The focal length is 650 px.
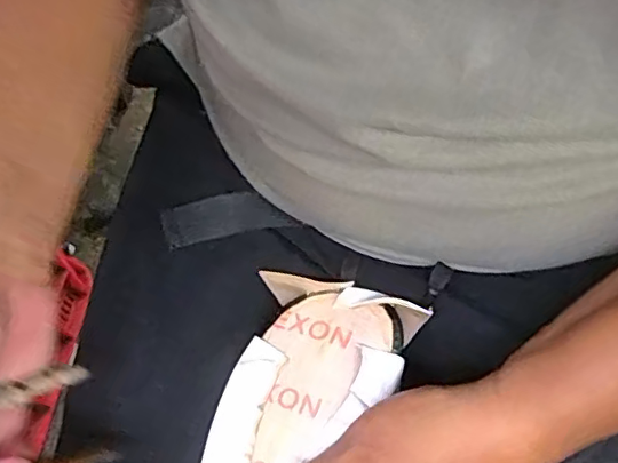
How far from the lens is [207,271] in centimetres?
36.3

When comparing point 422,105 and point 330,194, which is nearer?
point 422,105

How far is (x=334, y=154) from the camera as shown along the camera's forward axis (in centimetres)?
29.2

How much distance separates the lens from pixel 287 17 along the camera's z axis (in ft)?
0.872

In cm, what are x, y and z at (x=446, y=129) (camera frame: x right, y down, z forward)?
(5.3, -3.8, 25.8)

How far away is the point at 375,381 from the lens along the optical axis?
330 millimetres

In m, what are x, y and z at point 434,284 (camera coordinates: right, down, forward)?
(0.068, 0.029, 0.350)

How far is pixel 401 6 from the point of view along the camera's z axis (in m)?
0.249

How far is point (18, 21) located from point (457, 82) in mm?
181

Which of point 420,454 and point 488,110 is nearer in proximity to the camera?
point 488,110

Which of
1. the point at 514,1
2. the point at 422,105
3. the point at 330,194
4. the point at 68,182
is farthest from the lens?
the point at 330,194

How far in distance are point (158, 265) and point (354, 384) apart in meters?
0.128

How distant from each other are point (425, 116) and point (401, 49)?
1.01 inches

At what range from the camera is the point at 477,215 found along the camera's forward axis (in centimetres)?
30.6

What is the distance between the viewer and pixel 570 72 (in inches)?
9.13

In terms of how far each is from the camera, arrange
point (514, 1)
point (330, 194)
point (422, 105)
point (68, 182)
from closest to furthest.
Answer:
point (514, 1)
point (422, 105)
point (68, 182)
point (330, 194)

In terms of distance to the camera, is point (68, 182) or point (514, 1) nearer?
point (514, 1)

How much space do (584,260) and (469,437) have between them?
118 mm

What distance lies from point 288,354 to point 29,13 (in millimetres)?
200

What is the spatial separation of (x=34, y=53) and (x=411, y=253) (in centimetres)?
20.6

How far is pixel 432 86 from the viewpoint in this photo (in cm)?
25.4

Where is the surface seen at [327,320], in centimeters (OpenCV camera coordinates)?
(1.1, 5.0, 35.5)

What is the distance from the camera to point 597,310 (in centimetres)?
28.4
